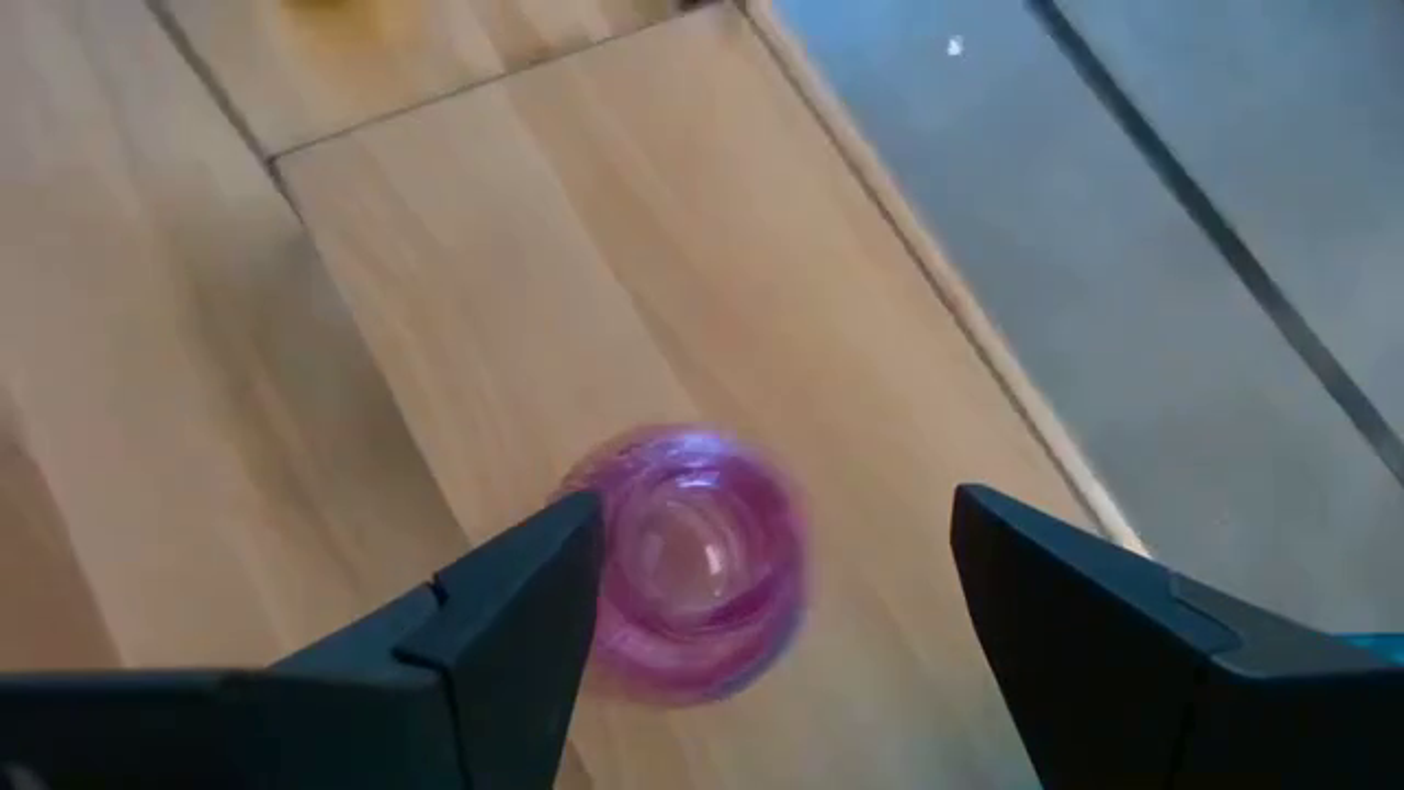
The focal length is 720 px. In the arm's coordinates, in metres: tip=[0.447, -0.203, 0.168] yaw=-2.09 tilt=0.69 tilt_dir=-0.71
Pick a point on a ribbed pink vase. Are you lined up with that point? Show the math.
Ribbed pink vase: pixel (705, 523)
Where the gripper would land if lowered vertically: (687, 576)
Offset right in the picture ≈ -0.010 m, after correcting for the viewing angle (in raw pixels, the point is right of the landing spot)
Offset up in the picture ≈ 0.001 m
Picture right, in the arm's axes = (cos(yaw), sin(yaw)) = (cos(-2.09), sin(-2.09)) = (-0.496, -0.868)
Picture up, in the arm's axes = (-sin(yaw), cos(yaw)) = (0.868, -0.496)
Move = offset right × picture right + offset up × picture up = -0.010 × (-0.496, -0.868) + 0.001 × (0.868, -0.496) = (0.006, 0.008) m
New position = tip + move = (0.447, -0.203) + (0.006, 0.008) = (0.453, -0.195) m
Distance to move = √(0.006² + 0.008²) = 0.010 m
Lined up (within 0.02 m)? 0.010 < 0.02, so yes
